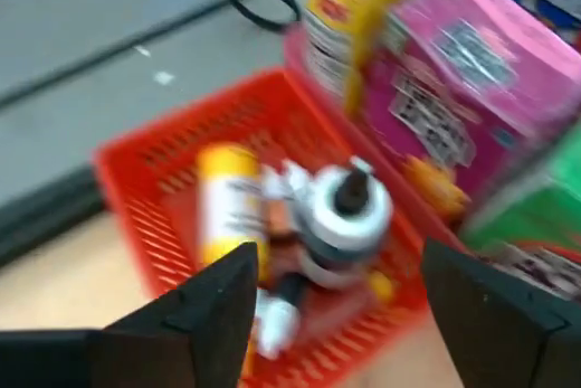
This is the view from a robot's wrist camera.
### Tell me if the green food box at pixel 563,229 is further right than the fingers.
yes

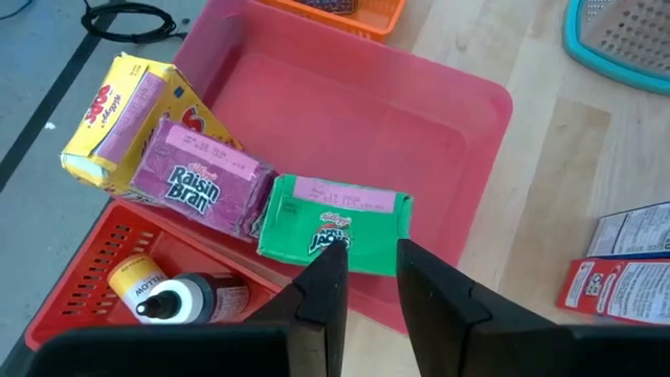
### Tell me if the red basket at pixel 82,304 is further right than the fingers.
no

